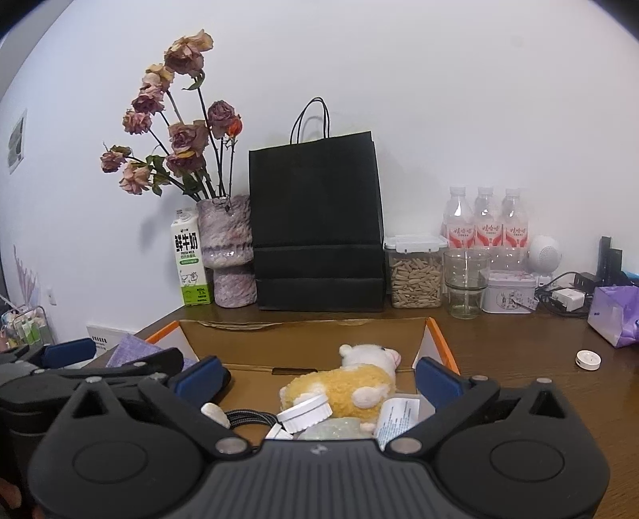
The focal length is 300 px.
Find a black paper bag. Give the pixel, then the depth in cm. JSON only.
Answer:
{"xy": [318, 226], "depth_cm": 54.3}

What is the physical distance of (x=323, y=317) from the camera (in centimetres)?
55.6

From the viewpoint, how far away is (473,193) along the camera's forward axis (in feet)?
1.786

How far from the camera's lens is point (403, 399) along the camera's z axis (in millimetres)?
200

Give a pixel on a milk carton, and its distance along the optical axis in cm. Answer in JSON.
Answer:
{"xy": [190, 262], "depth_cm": 65.7}

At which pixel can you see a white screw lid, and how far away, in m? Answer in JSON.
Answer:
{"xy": [306, 413], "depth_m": 0.201}

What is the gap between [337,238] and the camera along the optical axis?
0.538 metres

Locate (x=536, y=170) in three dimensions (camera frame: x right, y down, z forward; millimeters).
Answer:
(473, -258, 486)

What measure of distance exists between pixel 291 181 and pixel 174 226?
0.314 meters

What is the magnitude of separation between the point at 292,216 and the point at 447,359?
41.0 cm

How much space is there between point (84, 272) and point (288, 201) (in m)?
1.009

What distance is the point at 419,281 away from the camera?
1.723 feet

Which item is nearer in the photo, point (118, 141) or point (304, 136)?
point (304, 136)

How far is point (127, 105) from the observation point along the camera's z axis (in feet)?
2.242

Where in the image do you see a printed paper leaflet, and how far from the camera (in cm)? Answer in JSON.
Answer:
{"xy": [399, 417], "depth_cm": 18.0}

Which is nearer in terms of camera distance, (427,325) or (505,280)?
(427,325)

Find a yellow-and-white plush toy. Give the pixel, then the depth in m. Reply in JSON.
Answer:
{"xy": [356, 383], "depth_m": 0.241}

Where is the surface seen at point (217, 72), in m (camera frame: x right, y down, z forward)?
(-0.269, -0.567, 0.592)

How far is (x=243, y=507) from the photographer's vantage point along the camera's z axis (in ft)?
0.123

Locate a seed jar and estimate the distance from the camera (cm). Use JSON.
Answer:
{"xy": [415, 274], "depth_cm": 52.2}

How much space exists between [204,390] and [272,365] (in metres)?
0.271

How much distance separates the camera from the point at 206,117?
45.5cm

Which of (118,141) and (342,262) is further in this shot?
(118,141)
